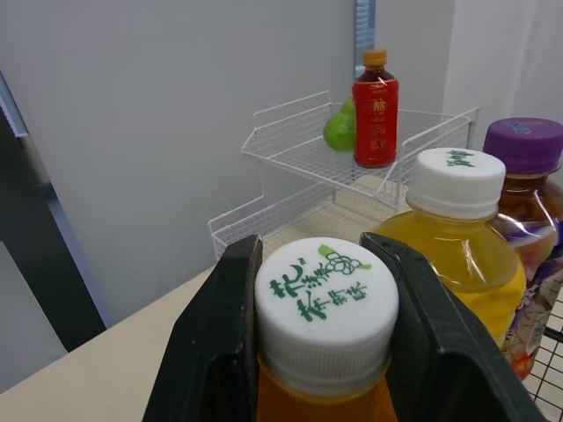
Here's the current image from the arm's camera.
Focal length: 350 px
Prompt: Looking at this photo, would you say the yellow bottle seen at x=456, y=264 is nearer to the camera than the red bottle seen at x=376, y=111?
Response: Yes.

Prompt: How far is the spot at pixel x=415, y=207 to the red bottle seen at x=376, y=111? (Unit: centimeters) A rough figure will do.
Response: Roughly 29 cm.

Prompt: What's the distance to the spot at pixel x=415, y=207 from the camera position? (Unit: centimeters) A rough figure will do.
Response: Roughly 12 cm.

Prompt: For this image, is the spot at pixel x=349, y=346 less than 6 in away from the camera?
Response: Yes.

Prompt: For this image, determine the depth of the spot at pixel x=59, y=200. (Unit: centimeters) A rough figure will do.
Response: Roughly 52 cm.

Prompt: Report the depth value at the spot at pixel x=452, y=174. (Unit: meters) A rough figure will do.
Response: Roughly 0.10 m.

